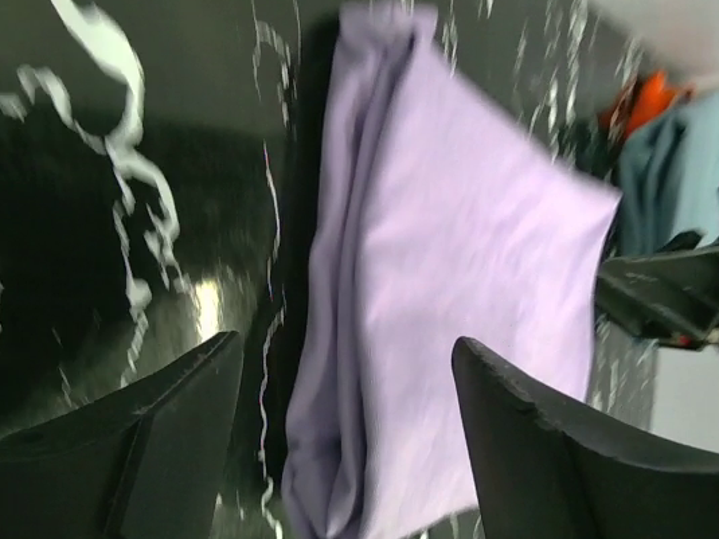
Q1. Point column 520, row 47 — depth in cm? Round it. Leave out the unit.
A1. 32

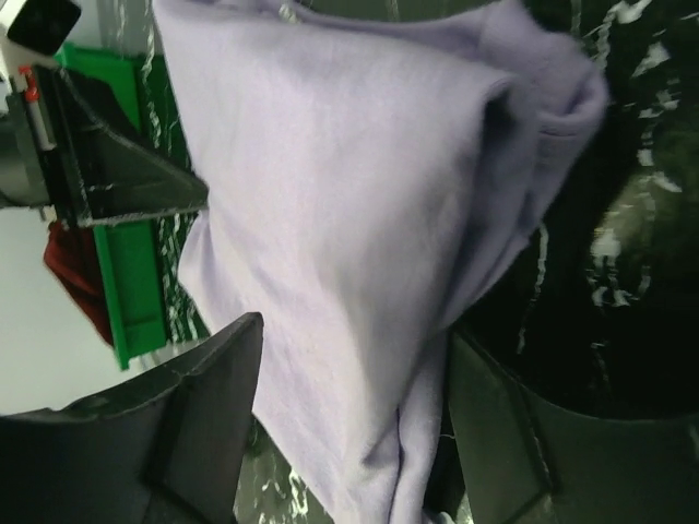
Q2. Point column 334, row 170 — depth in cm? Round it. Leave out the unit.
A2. 12

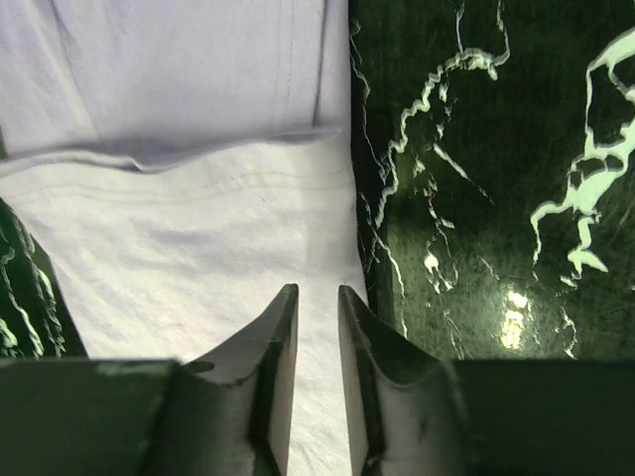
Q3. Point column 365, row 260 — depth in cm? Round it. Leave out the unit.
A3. 19

